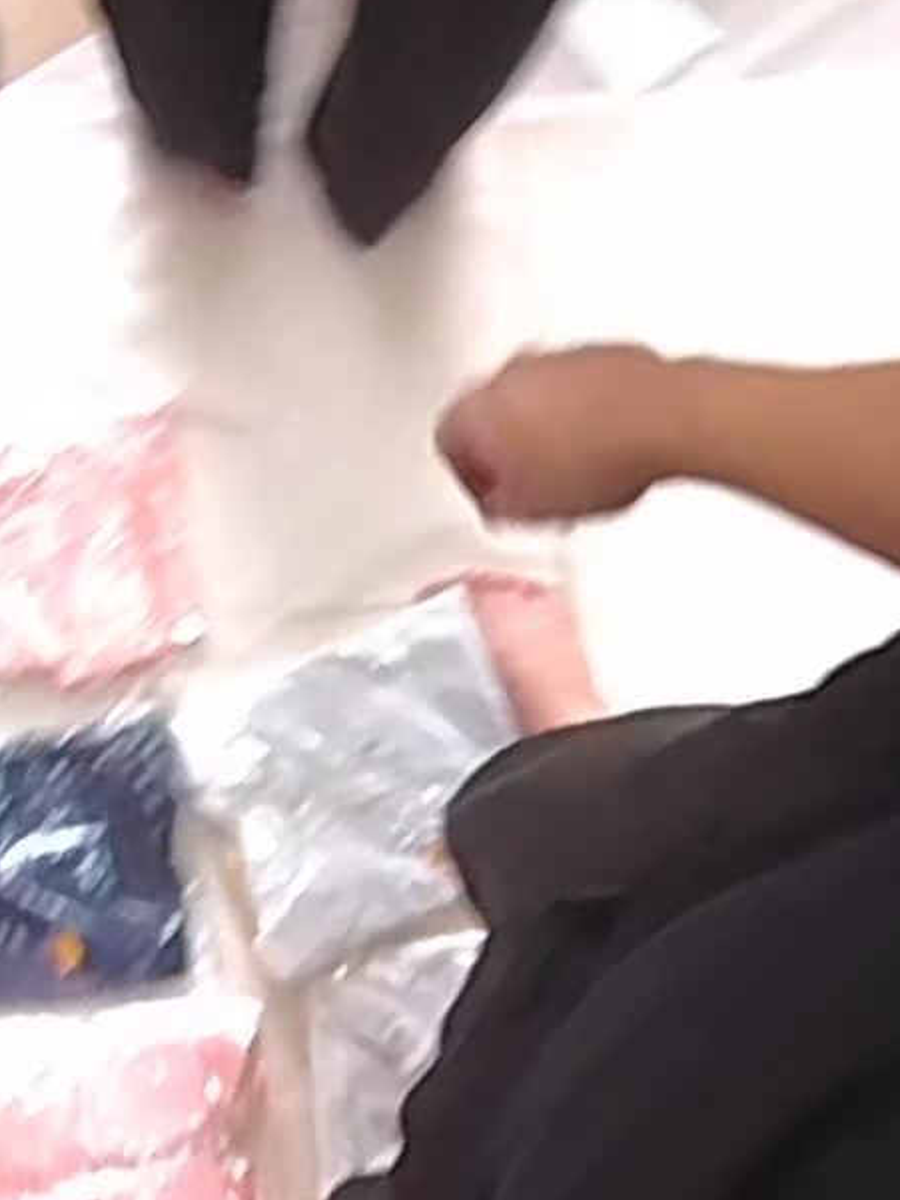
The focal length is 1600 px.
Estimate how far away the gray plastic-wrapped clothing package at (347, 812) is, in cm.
128.8
